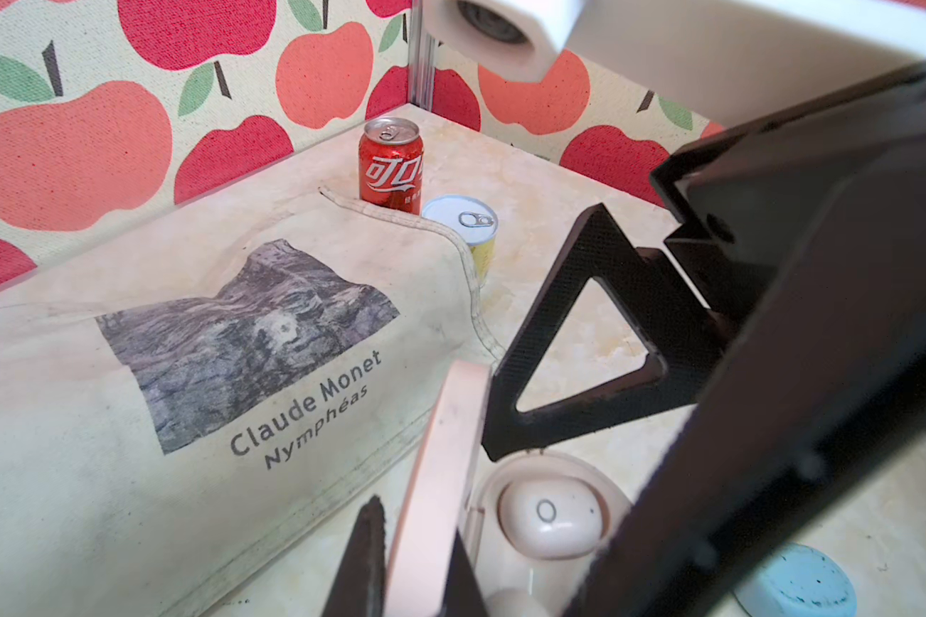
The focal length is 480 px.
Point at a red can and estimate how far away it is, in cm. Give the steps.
Position in the image: (392, 141)
Endpoints: (359, 163), (421, 166)
Size in the image = √((421 − 359)² + (166 − 163)²) = 62 px
True size ≈ 6.1 cm
Depth = focal length × true size / size in the image = 480 × 6.1 / 62 = 47.2 cm
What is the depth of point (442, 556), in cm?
7.4
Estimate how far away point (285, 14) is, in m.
0.614
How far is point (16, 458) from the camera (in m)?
0.223
